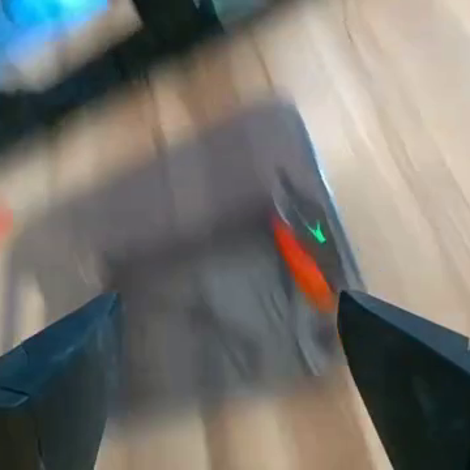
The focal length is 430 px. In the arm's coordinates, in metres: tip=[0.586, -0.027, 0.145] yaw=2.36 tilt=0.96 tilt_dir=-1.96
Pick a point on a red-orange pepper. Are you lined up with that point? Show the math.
Red-orange pepper: at (298, 266)
Spot straight below the gripper: (349, 387)
Error right in the image ≈ -0.018 m
Error up in the image ≈ 0.069 m
Image right, in the arm's axes = (cos(yaw), sin(yaw)) = (cos(2.36), sin(2.36)) = (-0.710, 0.704)
Image up, in the arm's axes = (-sin(yaw), cos(yaw)) = (-0.704, -0.710)
Move = error right × image right + error up × image up = -0.018 × (-0.710, 0.704) + 0.069 × (-0.704, -0.710) = (-0.036, -0.062) m
Target = tip + move = (0.586, -0.027) + (-0.036, -0.062) = (0.550, -0.089) m
Distance to move = √((-0.036)² + (-0.062)²) = 0.072 m
Lined up (within 0.02 m)? 0.072 ≥ 0.02, so no
